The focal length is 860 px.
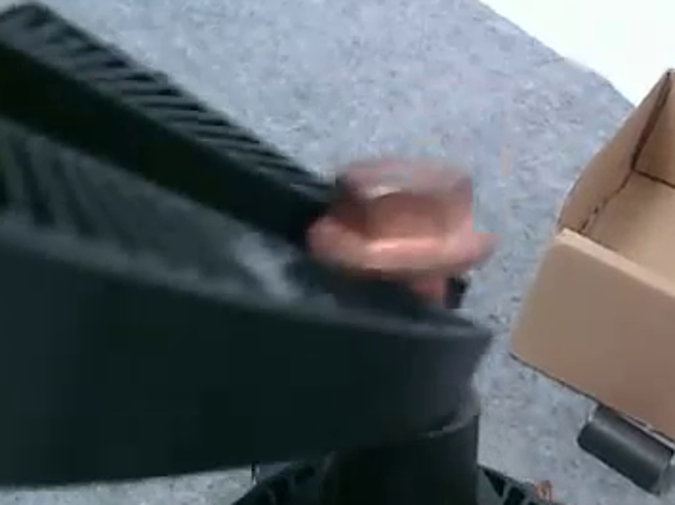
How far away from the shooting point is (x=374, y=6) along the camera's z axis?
1.882 feet

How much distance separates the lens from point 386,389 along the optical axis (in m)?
0.088

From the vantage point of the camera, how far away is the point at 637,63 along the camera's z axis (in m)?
0.533

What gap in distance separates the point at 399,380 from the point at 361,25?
485mm

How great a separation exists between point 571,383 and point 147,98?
275mm

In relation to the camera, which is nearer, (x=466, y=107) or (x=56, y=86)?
(x=56, y=86)

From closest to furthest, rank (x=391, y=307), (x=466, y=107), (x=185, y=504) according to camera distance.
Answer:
1. (x=391, y=307)
2. (x=185, y=504)
3. (x=466, y=107)

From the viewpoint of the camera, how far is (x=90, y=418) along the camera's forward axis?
0.218 feet

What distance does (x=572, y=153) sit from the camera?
0.482 metres

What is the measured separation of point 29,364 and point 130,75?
0.185ft

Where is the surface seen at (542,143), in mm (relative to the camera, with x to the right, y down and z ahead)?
(116, -62, 483)

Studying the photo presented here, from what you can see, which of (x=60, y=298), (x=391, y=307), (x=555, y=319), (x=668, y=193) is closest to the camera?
(x=60, y=298)

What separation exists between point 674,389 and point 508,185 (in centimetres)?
16.2

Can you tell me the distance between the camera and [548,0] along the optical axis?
1.874ft

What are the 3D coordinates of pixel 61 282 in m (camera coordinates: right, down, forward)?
(-0.019, 0.002, 0.064)

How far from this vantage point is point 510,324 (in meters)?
0.370

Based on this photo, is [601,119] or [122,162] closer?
[122,162]

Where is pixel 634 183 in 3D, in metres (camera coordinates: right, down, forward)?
(0.164, -0.039, 0.465)

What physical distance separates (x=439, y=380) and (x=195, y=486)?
0.213m

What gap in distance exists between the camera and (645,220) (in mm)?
441

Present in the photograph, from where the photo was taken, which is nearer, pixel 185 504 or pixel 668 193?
pixel 185 504

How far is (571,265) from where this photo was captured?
1.033ft
